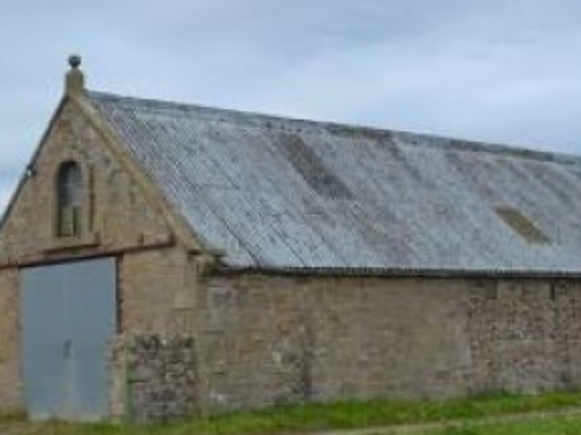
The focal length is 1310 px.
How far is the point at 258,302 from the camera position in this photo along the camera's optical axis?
2225 cm

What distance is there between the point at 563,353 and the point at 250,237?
8.16m

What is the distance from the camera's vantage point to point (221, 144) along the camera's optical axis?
25744 mm

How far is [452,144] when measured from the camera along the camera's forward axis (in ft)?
103

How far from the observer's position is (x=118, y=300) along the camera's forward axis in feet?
76.8

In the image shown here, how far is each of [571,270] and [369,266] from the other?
19.4 feet

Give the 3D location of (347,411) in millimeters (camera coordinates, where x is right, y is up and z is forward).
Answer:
(959, -3311, 22360)

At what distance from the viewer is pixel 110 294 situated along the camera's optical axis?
2364cm

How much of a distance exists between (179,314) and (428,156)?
10170 mm

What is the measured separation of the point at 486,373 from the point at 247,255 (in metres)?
6.17

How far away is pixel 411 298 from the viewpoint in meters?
24.5

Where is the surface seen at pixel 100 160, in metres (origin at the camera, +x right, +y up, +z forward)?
(-3.50, 1.04, 23.92)

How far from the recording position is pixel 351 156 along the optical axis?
92.4 feet

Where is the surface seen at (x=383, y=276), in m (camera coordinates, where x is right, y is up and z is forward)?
(1.69, -1.07, 23.93)

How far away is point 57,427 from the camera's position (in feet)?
71.9

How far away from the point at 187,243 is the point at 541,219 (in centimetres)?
1114

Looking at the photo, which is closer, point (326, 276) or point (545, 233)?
point (326, 276)

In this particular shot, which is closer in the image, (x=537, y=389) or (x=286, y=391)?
(x=286, y=391)

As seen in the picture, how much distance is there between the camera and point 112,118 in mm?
24336

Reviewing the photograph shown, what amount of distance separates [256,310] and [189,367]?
1.51 meters

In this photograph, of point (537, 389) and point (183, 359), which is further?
point (537, 389)
